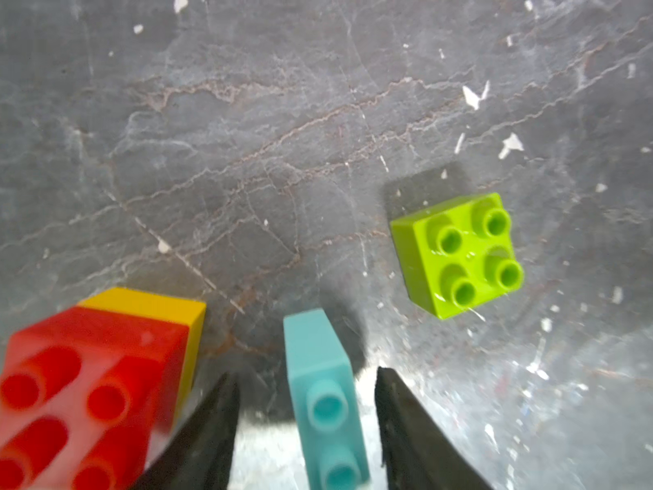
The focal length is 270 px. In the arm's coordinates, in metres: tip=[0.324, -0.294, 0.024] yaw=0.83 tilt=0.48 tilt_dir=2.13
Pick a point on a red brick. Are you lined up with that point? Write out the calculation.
Red brick: at (85, 395)
Where the gripper would land: (308, 389)
Gap right in the picture ≈ -0.050 m
Gap up in the picture ≈ 0.021 m (measured parallel to the ground, though from here the point appears below the landing spot)
Picture right, in the arm's axes = (cos(yaw), sin(yaw)) = (cos(0.83), sin(0.83)) = (0.675, 0.738)
Picture up, in the arm's axes = (-sin(yaw), cos(yaw)) = (-0.738, 0.675)
Move = gap right * picture right + gap up * picture up = -0.050 * (0.675, 0.738) + 0.021 * (-0.738, 0.675) = (-0.049, -0.023) m
New position = tip + move = (0.324, -0.294) + (-0.049, -0.023) = (0.275, -0.317) m
Distance to move = sqrt((-0.049)^2 + (-0.023)^2) = 0.054 m
Lined up (within 0.02 m)? 0.054 >= 0.02, so no
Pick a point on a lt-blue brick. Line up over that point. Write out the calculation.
Lt-blue brick: at (315, 339)
Where the gripper would land: (308, 389)
Gap right in the picture ≈ 0.000 m
Gap up in the picture ≈ 0.022 m
Picture right, in the arm's axes = (cos(yaw), sin(yaw)) = (cos(0.83), sin(0.83)) = (0.675, 0.738)
Picture up, in the arm's axes = (-sin(yaw), cos(yaw)) = (-0.738, 0.675)
Move = gap right * picture right + gap up * picture up = 0.000 * (0.675, 0.738) + 0.022 * (-0.738, 0.675) = (-0.016, 0.015) m
New position = tip + move = (0.324, -0.294) + (-0.016, 0.015) = (0.308, -0.279) m
Distance to move = sqrt((-0.016)^2 + 0.015^2) = 0.022 m
Already lined up (within 0.02 m)? 0.022 >= 0.02, so no
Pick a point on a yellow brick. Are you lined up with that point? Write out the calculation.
Yellow brick: at (154, 303)
Where the gripper would land: (308, 389)
Gap right in the picture ≈ -0.050 m
Gap up in the picture ≈ 0.031 m
Picture right, in the arm's axes = (cos(yaw), sin(yaw)) = (cos(0.83), sin(0.83)) = (0.675, 0.738)
Picture up, in the arm's axes = (-sin(yaw), cos(yaw)) = (-0.738, 0.675)
Move = gap right * picture right + gap up * picture up = -0.050 * (0.675, 0.738) + 0.031 * (-0.738, 0.675) = (-0.057, -0.016) m
New position = tip + move = (0.324, -0.294) + (-0.057, -0.016) = (0.267, -0.310) m
Distance to move = sqrt((-0.057)^2 + (-0.016)^2) = 0.059 m
Lined up (within 0.02 m)? 0.059 >= 0.02, so no
